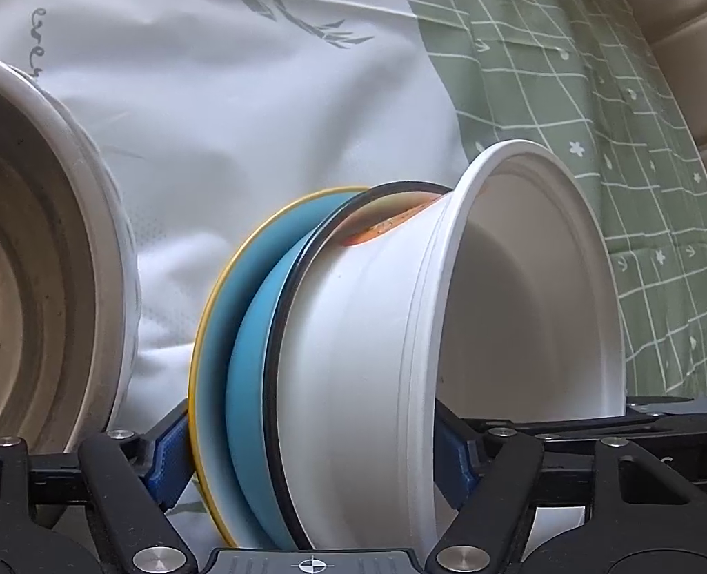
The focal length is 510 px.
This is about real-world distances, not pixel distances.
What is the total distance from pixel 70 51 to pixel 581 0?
1.878 ft

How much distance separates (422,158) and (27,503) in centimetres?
26.0

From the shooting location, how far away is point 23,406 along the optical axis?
151mm

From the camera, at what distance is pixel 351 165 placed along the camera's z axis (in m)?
0.255

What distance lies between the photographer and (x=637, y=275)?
15.67 inches

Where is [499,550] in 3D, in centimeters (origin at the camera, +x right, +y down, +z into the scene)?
(2.1, 3.7, 6.3)

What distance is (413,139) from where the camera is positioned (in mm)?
283

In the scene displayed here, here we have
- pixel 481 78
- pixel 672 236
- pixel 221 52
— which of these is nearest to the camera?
pixel 221 52

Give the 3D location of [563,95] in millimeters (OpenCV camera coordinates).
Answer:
(176, -157, 382)

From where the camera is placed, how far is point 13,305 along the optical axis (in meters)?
0.156

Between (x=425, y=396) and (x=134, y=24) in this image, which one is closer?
(x=425, y=396)

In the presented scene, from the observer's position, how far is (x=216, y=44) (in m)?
0.229

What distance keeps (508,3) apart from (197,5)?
29.8 centimetres

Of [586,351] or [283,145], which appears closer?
[586,351]

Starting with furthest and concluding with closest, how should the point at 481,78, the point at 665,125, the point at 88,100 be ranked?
the point at 665,125
the point at 481,78
the point at 88,100

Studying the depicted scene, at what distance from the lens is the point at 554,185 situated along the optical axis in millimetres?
160

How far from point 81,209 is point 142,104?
0.091 metres

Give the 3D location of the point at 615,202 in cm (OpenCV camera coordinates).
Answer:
(23.3, -7.4, 41.1)

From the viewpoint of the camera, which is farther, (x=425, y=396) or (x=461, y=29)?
(x=461, y=29)

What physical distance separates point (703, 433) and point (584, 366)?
66 mm

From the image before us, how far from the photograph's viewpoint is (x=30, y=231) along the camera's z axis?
15.1 cm

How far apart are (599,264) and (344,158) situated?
0.447ft

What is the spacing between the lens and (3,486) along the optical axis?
0.067 meters
